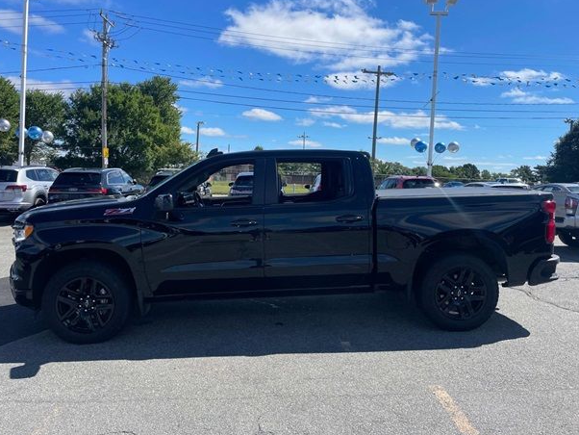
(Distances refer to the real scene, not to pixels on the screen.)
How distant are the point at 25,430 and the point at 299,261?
2624 mm

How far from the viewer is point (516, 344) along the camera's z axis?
4.49m

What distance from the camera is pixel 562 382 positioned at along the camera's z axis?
3.66m

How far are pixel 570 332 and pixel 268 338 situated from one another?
327cm

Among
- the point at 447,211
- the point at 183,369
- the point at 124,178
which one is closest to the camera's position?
the point at 183,369

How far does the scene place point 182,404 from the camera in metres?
3.37

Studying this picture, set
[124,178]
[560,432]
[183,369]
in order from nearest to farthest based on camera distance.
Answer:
[560,432]
[183,369]
[124,178]

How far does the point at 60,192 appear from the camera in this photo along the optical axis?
1316 cm

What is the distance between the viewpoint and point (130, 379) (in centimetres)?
377

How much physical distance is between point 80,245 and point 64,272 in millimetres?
312

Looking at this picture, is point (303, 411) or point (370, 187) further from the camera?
point (370, 187)

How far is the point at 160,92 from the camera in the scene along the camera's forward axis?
58144mm

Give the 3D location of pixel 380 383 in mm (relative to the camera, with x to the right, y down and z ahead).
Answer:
(745, 1359, 3673)

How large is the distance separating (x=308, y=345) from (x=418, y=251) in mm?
1513

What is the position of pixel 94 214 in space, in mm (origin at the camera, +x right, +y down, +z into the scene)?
(-1906, -33, 4404)

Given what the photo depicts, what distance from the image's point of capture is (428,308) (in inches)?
188

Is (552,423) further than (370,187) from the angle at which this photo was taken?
No

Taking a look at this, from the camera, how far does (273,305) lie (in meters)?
5.68

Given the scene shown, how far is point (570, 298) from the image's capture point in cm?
615

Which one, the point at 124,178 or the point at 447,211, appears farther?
the point at 124,178

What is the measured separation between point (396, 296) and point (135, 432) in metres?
3.95

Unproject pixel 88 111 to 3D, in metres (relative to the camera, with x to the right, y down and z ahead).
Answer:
(-18.71, -9.92, 41.87)

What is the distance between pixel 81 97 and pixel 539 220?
45735mm
